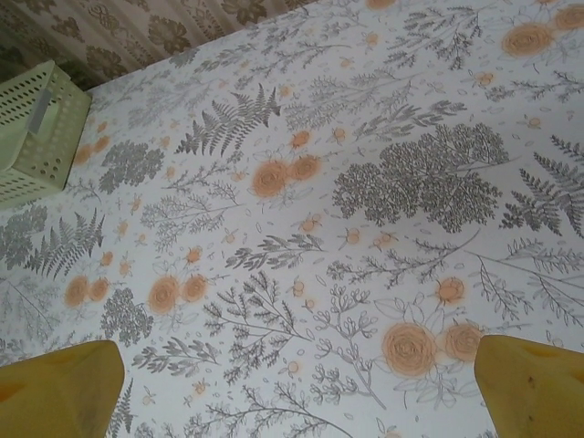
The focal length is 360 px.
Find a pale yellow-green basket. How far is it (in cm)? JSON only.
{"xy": [43, 107], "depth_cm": 52.3}
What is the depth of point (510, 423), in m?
0.08
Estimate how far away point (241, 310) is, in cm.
34.4
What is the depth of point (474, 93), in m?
0.33
